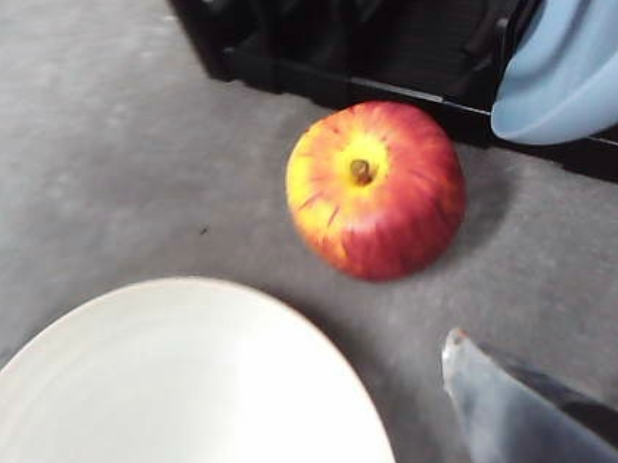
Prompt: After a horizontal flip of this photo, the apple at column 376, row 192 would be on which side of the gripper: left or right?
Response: Left.

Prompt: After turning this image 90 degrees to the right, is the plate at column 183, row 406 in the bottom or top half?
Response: Top.

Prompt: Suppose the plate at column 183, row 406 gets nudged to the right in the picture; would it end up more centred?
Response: Yes.

